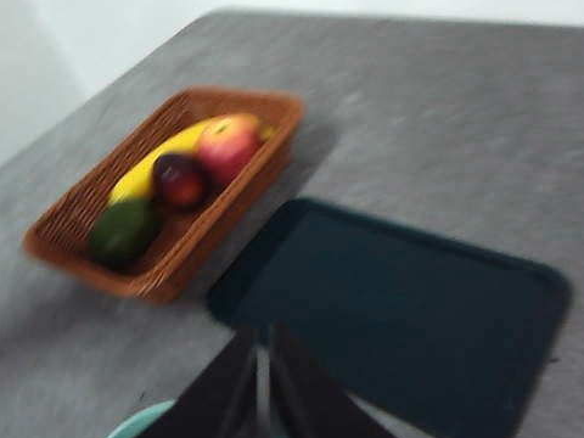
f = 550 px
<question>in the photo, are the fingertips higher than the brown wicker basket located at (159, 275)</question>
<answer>no</answer>
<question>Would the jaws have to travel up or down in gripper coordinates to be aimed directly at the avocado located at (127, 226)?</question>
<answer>down</answer>
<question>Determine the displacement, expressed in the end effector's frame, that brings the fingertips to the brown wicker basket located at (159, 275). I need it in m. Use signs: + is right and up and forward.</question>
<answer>(-0.085, -0.147, 0.308)</answer>
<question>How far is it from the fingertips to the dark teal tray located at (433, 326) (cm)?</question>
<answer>33.1</answer>
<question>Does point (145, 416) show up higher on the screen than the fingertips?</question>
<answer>no</answer>
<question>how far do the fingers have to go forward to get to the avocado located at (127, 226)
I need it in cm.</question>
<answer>39.9</answer>
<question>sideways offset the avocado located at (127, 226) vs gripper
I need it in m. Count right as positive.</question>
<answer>-0.132</answer>
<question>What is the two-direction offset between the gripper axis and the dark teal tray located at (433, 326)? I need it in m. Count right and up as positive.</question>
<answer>(0.132, -0.163)</answer>
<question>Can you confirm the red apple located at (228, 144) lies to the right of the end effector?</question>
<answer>no</answer>
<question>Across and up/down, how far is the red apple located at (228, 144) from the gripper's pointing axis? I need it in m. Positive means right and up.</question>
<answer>(-0.033, -0.067)</answer>
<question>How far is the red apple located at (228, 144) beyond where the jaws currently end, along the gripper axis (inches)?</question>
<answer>17.2</answer>
